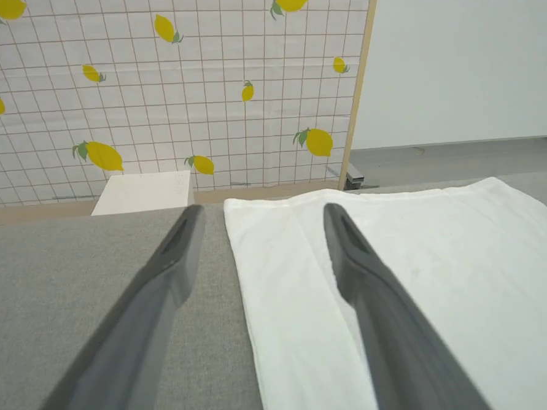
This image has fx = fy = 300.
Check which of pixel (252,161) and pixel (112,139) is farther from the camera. Pixel (252,161).
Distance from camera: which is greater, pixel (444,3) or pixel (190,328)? Pixel (444,3).
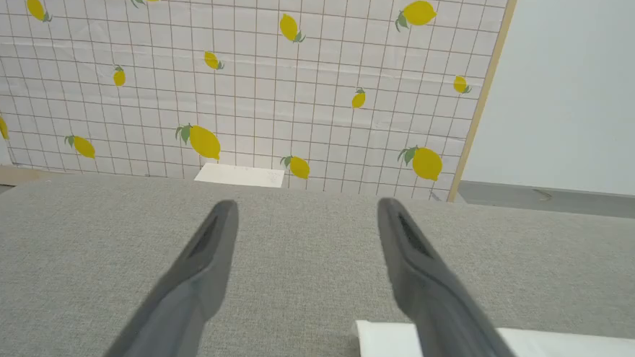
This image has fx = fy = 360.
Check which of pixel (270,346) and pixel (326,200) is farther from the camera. Pixel (326,200).
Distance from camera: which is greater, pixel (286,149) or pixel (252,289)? Pixel (286,149).
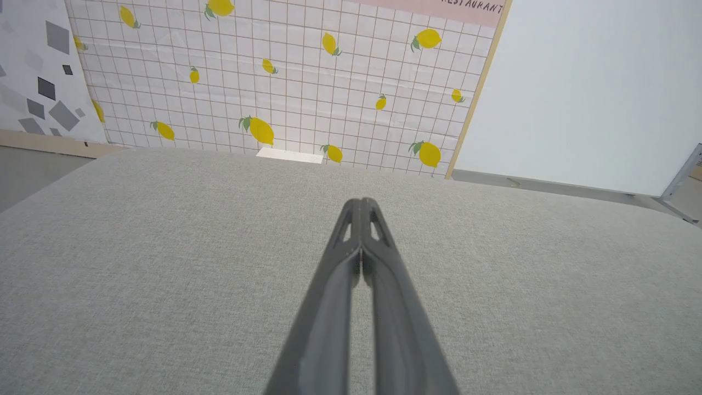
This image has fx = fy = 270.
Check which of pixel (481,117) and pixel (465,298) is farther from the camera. Pixel (481,117).
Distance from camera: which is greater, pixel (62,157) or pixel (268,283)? Pixel (62,157).
